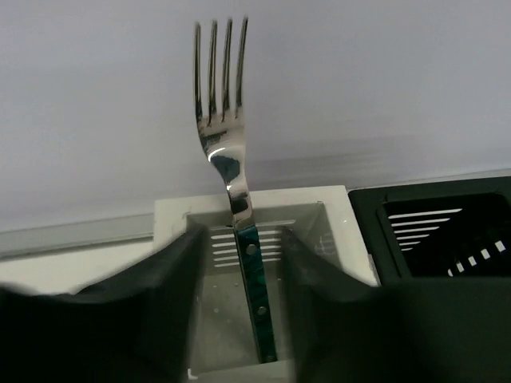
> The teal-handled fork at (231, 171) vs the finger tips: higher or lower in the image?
higher
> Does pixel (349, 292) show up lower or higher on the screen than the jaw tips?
lower
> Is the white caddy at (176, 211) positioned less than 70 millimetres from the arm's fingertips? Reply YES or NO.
YES
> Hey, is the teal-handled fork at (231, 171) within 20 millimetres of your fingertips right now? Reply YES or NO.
NO
